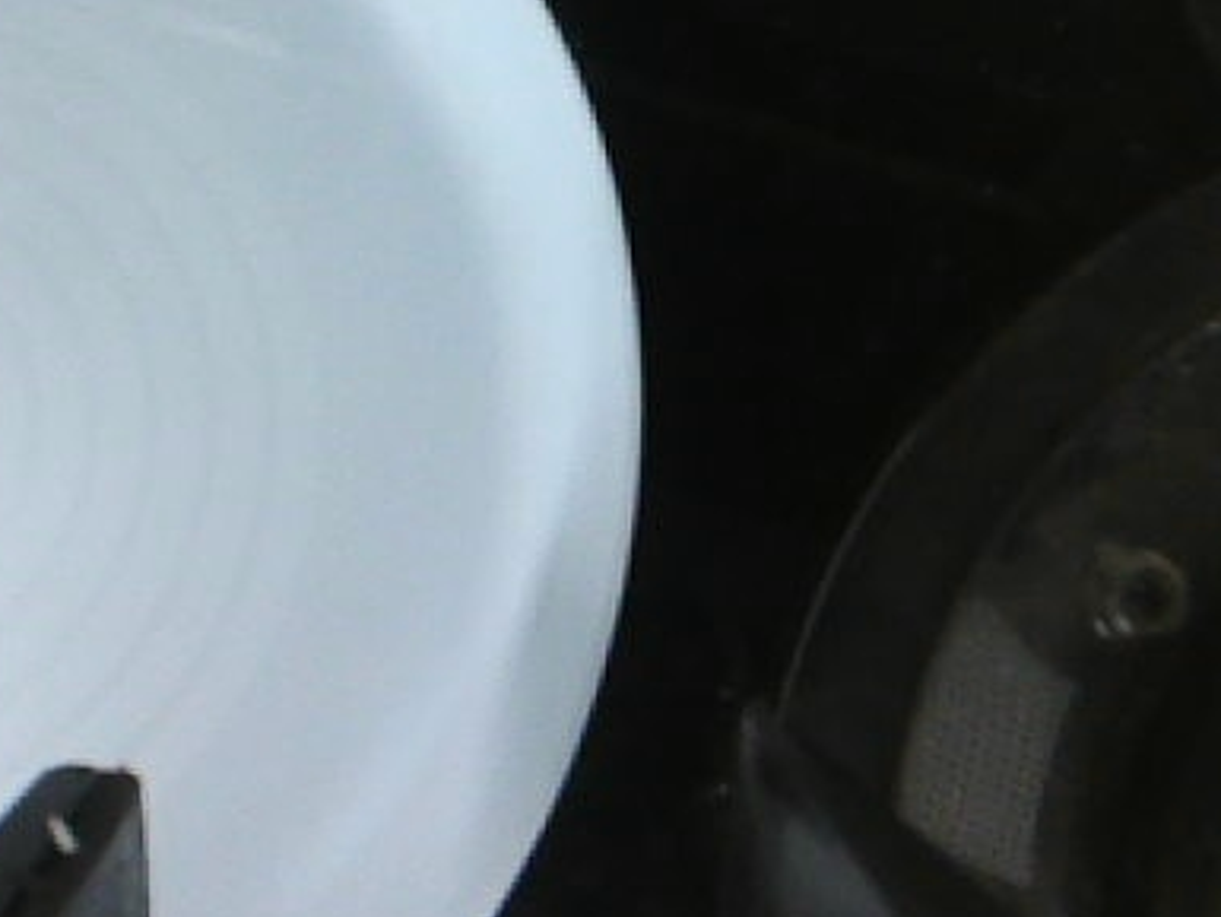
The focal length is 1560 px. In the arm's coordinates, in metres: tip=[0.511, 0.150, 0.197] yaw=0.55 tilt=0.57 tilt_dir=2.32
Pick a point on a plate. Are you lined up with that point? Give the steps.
Plate: pixel (17, 306)
Going straight down, the gripper lands at: (491, 838)
Gap right in the picture ~ -0.056 m
Gap up in the picture ~ 0.064 m
Picture right, in the arm's axes = (cos(yaw), sin(yaw)) = (cos(0.55), sin(0.55)) = (0.853, 0.523)
Picture up, in the arm's axes = (-sin(yaw), cos(yaw)) = (-0.523, 0.853)
Move = gap right * picture right + gap up * picture up = -0.056 * (0.853, 0.523) + 0.064 * (-0.523, 0.853) = (-0.081, 0.025) m
Target = tip + move = (0.511, 0.150) + (-0.081, 0.025) = (0.430, 0.175) m
Length of the move = sqrt((-0.081)**2 + 0.025**2) = 0.085 m
Lined up (within 0.02 m)? 0.085 >= 0.02, so no
